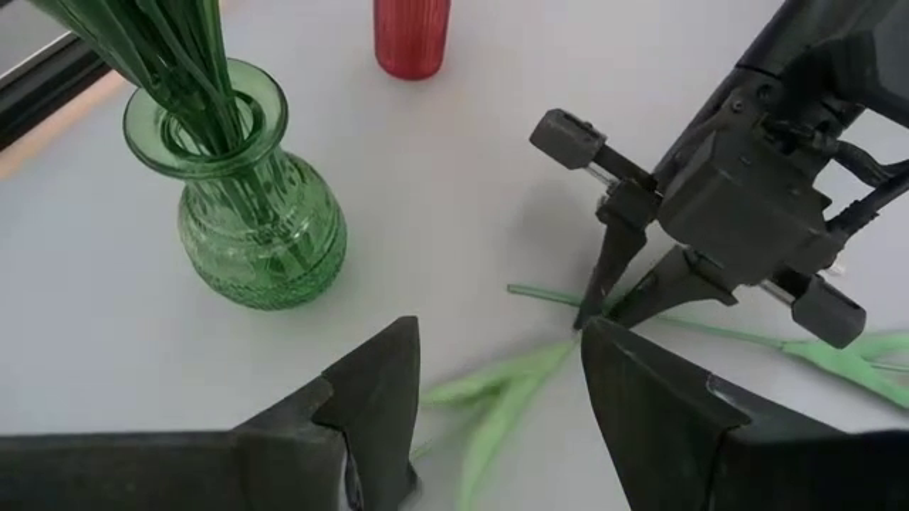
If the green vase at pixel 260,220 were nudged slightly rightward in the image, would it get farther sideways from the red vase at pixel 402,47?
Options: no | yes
no
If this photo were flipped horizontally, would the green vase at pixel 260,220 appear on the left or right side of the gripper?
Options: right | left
right
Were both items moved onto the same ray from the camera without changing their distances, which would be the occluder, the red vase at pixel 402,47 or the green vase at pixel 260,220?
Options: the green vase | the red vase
the green vase
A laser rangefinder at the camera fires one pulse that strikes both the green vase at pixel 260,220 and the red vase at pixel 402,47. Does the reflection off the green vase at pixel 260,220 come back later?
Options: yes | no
no
